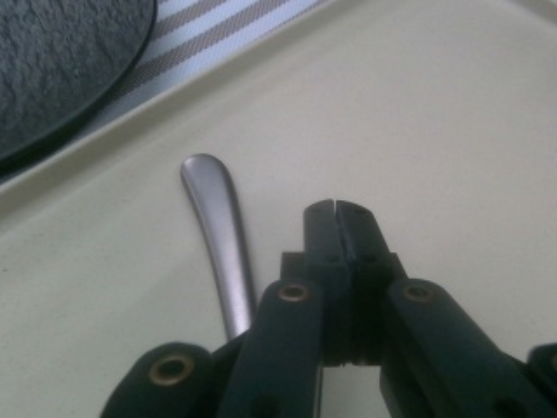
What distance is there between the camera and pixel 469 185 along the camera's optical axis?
0.168 m

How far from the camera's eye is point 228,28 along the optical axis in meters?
0.204

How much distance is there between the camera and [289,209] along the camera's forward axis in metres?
0.152

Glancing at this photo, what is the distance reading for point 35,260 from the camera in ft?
0.437

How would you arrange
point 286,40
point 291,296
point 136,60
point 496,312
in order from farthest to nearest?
point 286,40 > point 136,60 > point 496,312 > point 291,296

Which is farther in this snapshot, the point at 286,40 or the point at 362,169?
the point at 286,40

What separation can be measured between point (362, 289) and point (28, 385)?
0.106 metres

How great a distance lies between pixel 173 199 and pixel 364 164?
8.3 cm

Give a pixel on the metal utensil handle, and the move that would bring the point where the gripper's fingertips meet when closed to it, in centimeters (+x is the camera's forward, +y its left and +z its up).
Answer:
[218,229], offset (3.2, 3.8, 0.0)

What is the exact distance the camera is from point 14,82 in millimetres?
163

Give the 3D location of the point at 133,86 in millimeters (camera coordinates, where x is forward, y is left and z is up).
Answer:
(177, 67, 56)

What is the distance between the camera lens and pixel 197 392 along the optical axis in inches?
1.98

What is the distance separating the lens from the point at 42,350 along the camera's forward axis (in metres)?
0.120

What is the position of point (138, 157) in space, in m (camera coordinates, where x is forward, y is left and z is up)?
(0.156, 0.057, 0.021)

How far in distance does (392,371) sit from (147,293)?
3.58 inches

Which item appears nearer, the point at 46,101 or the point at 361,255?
the point at 361,255

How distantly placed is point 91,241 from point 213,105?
77 millimetres

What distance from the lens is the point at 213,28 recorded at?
202mm
